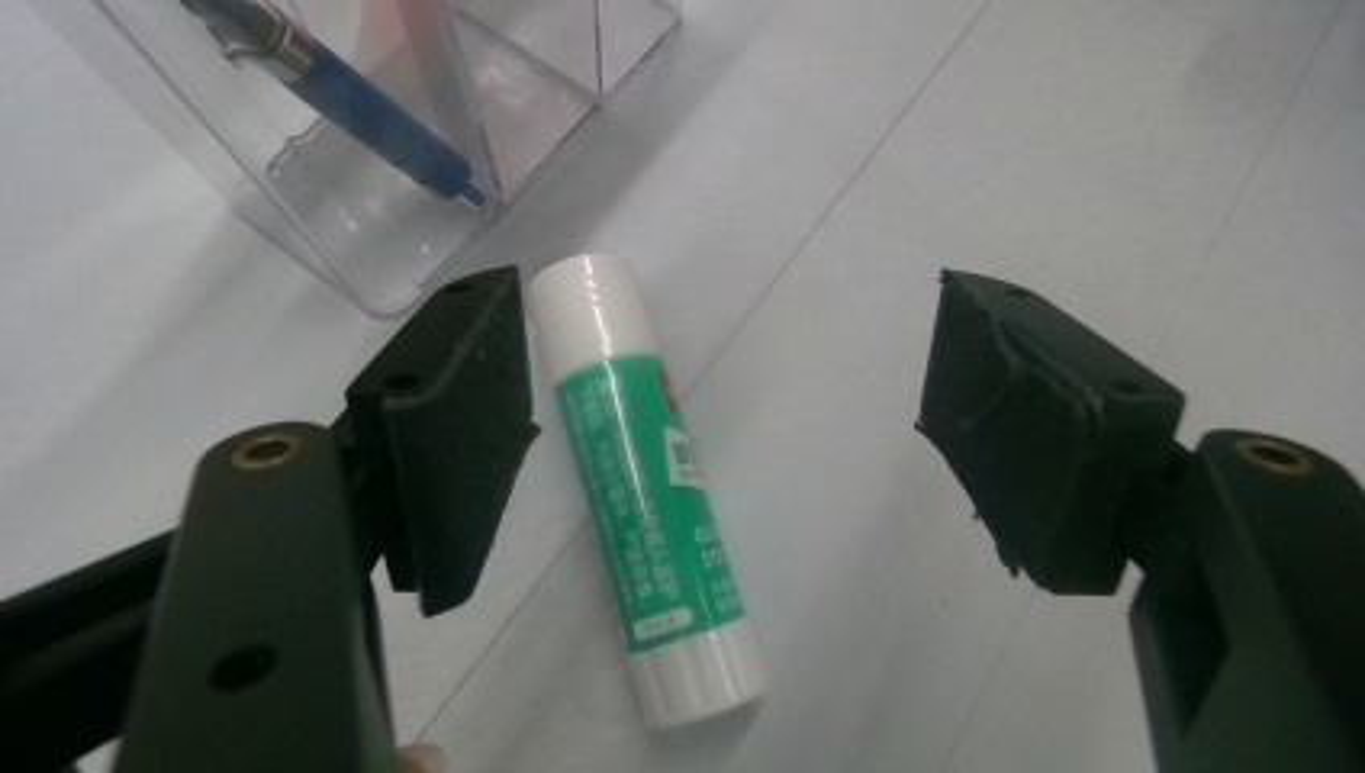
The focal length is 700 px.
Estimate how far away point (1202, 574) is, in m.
0.067
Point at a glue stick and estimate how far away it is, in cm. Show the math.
Position in the image: (693, 658)
Edges: (574, 260), (710, 714)
Apparent size = √((710 - 574)² + (714 - 260)²) = 474 px
True size ≈ 9.5 cm
Depth = focal length · true size / apparent size = 700 · 9.5 / 474 = 14.0 cm
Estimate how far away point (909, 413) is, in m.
0.172
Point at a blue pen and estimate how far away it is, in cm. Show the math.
Position in the image: (262, 40)
Edges: (324, 114), (353, 70)
Apparent size = √((353 - 324)² + (114 - 70)²) = 53 px
True size ≈ 1.0 cm
Depth = focal length · true size / apparent size = 700 · 1.0 / 53 = 13.2 cm
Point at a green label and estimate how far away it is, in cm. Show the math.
Position in the image: (629, 436)
Edges: (603, 366), (688, 637)
Apparent size = √((688 - 603)² + (637 - 366)²) = 284 px
True size ≈ 5.5 cm
Depth = focal length · true size / apparent size = 700 · 5.5 / 284 = 13.6 cm
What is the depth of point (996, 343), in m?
0.091
